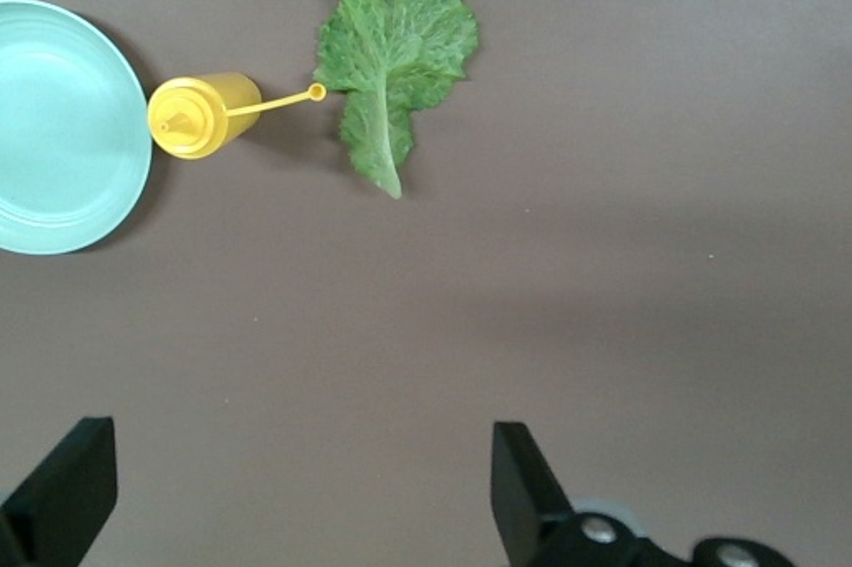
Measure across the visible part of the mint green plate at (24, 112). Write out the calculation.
Physical size ~ 19.6 cm
Opposite edges: (25, 0), (25, 251)
Size in pixels = 251 - 0 = 251 px
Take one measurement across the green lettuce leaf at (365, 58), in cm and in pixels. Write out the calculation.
Physical size ~ 10.8 cm
Opposite edges: (319, 34), (442, 100)
Size in pixels = sqrt((442 - 319)**2 + (100 - 34)**2) = 140 px
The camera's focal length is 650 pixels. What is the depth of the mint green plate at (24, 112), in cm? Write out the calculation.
Distance = focal length * physical size / size in pixels = 650 * 19.6 / 251 = 50.8 cm
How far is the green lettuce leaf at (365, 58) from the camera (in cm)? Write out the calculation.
Distance = focal length * physical size / size in pixels = 650 * 10.8 / 140 = 50.1 cm
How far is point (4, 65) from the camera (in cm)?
50.3
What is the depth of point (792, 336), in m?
0.536
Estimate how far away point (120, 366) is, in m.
0.565
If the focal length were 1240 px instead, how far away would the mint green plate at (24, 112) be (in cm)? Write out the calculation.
Distance = focal length * physical size / size in pixels = 1240 * 19.6 / 251 = 96.8 cm
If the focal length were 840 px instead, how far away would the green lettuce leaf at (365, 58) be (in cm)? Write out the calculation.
Distance = focal length * physical size / size in pixels = 840 * 10.8 / 140 = 64.8 cm
